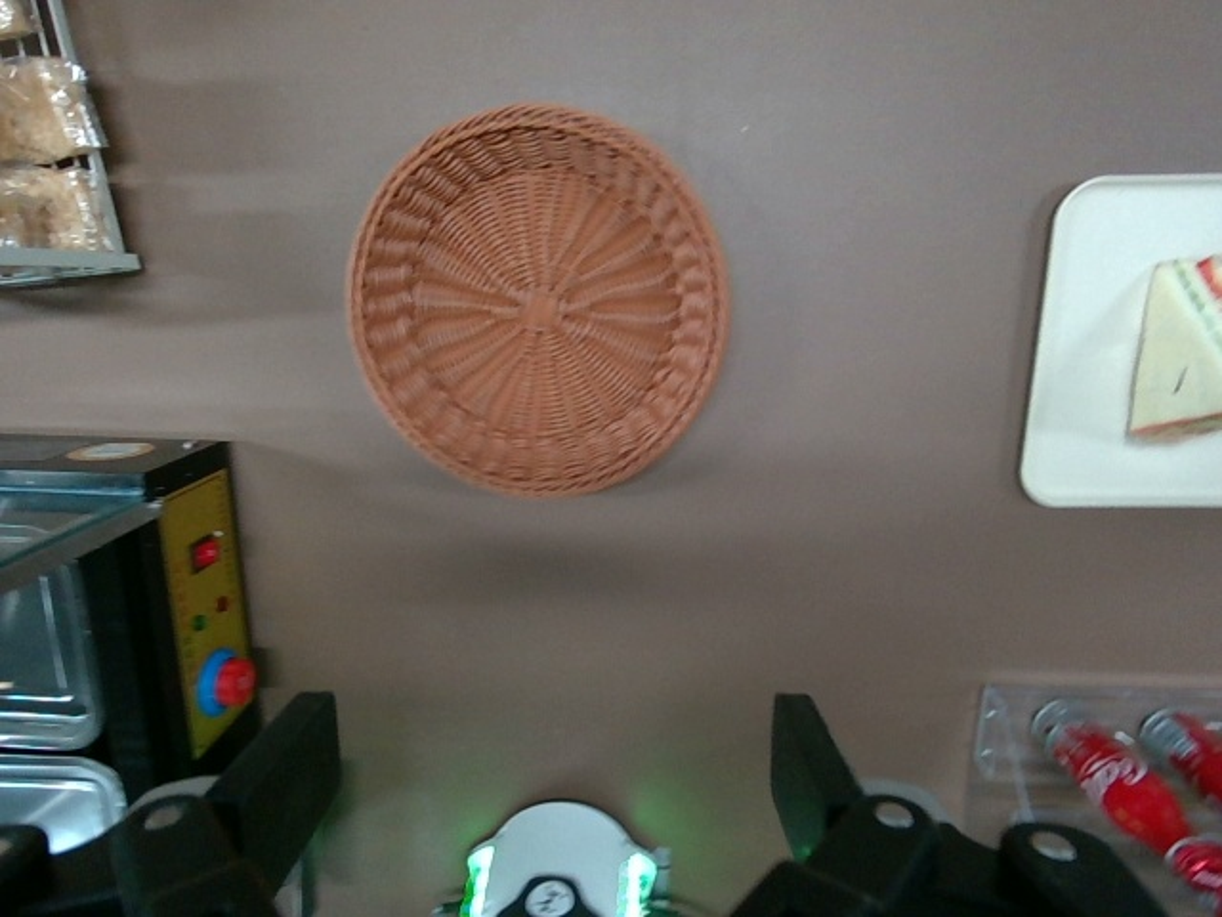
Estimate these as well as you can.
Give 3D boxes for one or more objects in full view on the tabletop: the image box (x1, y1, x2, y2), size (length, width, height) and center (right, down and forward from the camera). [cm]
round wicker basket: [349, 105, 729, 497], [28.3, 28.2, 5.7], [-5.5, -11.8, 59.2] cm

